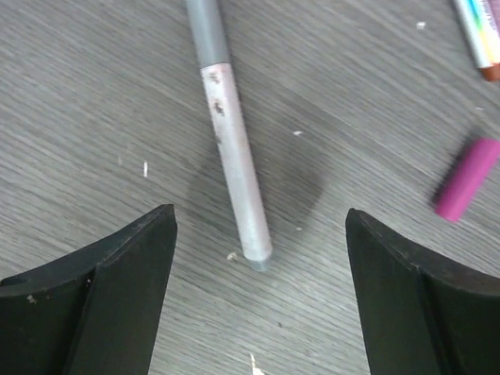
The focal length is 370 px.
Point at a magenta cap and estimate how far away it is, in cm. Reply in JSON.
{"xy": [484, 153], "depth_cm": 16.6}
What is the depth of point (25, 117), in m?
0.15
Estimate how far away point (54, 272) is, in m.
0.08
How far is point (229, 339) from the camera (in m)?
0.18
